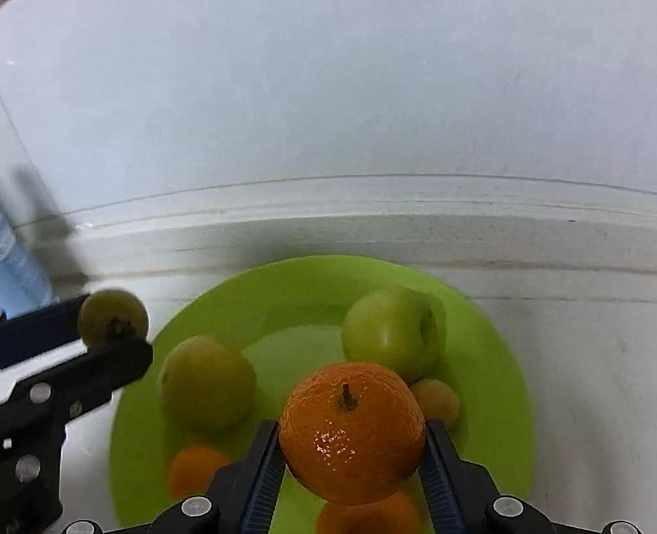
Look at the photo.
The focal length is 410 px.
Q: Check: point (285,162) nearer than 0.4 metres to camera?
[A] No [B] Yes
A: B
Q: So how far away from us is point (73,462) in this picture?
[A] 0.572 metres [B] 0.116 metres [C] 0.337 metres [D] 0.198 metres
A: D
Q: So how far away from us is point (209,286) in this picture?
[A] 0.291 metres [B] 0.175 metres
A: A
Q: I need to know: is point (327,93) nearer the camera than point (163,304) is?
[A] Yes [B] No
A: A
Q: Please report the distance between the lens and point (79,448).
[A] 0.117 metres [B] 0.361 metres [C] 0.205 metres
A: C
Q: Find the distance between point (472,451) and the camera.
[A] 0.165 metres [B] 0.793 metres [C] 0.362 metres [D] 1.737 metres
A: A
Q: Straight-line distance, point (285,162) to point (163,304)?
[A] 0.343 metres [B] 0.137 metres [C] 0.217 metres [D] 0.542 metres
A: B
